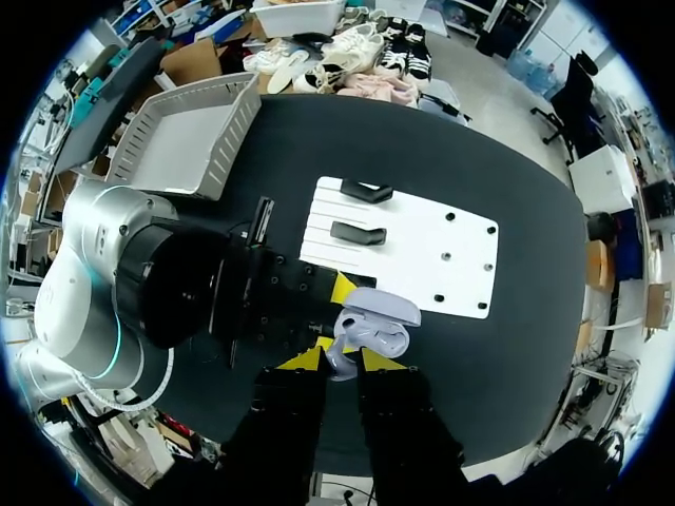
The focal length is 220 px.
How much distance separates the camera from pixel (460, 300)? Approximately 29 centimeters.
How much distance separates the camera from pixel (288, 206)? Approximately 31 centimeters.
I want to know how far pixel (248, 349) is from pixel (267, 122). Approximately 38 centimeters.
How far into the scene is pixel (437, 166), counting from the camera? Approximately 32 centimeters.
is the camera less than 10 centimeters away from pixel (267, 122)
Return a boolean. False
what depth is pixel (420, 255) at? Approximately 30 centimeters.
